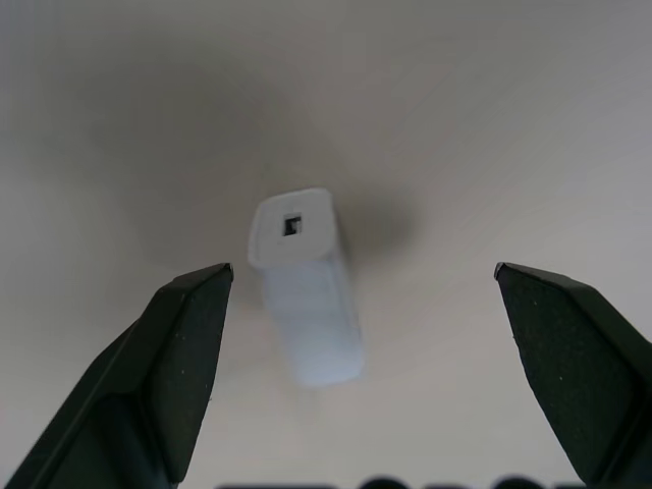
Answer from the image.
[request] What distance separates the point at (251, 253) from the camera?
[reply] Close to 10 cm.
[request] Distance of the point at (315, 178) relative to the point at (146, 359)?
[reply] Approximately 7 cm.
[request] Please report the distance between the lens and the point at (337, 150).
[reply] I'd estimate 11 cm.
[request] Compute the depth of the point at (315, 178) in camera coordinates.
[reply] It's about 11 cm away.
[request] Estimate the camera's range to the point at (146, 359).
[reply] I'd say 6 cm.
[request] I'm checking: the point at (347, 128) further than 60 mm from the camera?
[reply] yes
